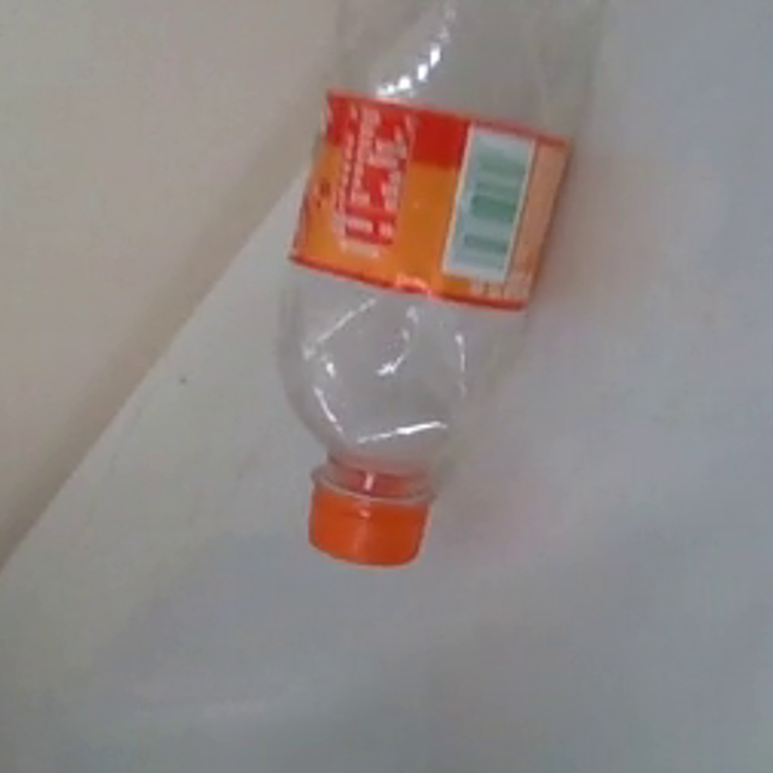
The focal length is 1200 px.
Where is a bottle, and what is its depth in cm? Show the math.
Position in the image: (468, 22)
Opposite edges: (299, 214), (538, 265)
Span in the image = √((538 − 299)² + (265 − 214)²) = 244 px
Physical span ≈ 5.8 cm
Distance = focal length × physical span / span in the image = 1200 × 5.8 / 244 = 28.5 cm
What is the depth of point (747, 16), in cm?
25.8
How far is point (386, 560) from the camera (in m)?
0.298
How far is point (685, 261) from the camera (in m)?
0.270
